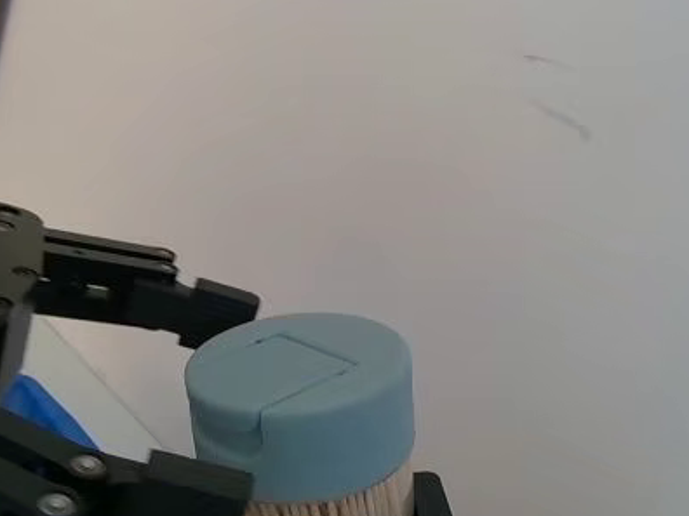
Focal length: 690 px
Point (72, 86) — depth? Report lengths in cm. Roughly is fine. Spell it out.
Answer: sixty-two centimetres
Is point (477, 66) in front of point (322, 207), as seen from the camera?
Answer: yes
Work out how far point (395, 195) is from the camera's viewpoint. Report lengths in cm. Roughly is fine. Spell it out.
Answer: forty-two centimetres
How far into the scene is point (658, 383), counting from the camera? Report lengths in cm. Roughly is fine. Spell it out.
Answer: thirty-three centimetres
Give the depth of point (456, 363) relative to the camera. Report lengths in cm. Roughly is fine. Spell it out.
Answer: forty centimetres
What depth does the camera see point (561, 19) at? Report lengths in cm. Roughly is fine. Spell it out.
Answer: thirty-seven centimetres
